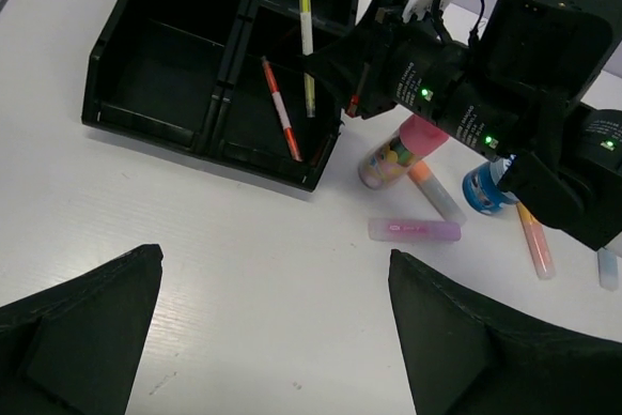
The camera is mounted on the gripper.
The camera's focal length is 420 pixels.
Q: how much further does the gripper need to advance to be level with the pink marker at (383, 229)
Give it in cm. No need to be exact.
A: 21cm
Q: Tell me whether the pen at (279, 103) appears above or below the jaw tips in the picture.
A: Above
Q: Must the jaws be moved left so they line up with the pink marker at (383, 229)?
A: No
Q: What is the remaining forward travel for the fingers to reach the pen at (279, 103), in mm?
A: 330mm
